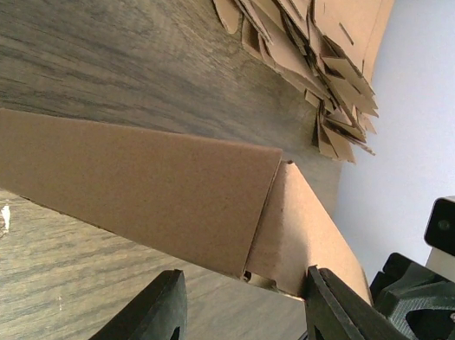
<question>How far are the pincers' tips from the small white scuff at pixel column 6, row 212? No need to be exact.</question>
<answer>12 centimeters, roughly.</answer>
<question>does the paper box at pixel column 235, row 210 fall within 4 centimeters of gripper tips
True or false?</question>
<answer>true</answer>
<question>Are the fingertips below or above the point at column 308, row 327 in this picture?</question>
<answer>The fingertips appear above the point at column 308, row 327 in the picture.</answer>
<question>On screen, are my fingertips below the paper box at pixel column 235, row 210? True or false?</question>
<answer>True.</answer>
